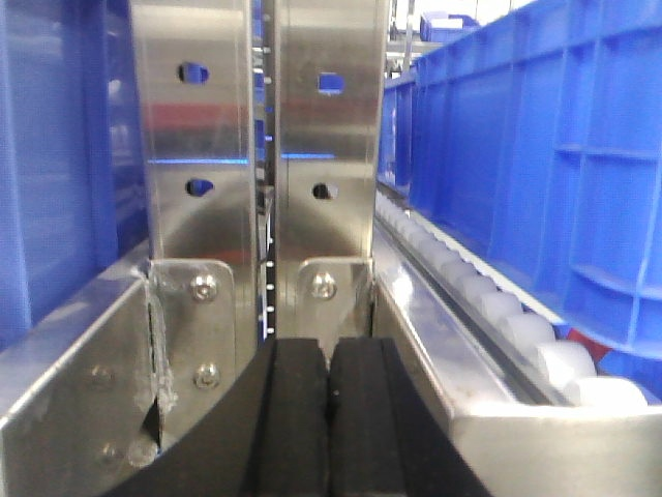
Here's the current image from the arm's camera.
which nearer pixel (345, 366) or pixel (563, 418)	Pixel (345, 366).
real distance pixel (428, 324) to pixel (349, 144)	8.9 cm.
farther target (pixel (349, 144), pixel (233, 395))	Pixel (349, 144).
point-to-point distance pixel (563, 418)–pixel (220, 178)	16.2 cm.
pixel (428, 324) depth value	21.3 cm.
depth to pixel (156, 261)	24.4 cm.
distance camera to pixel (220, 178)	23.1 cm.
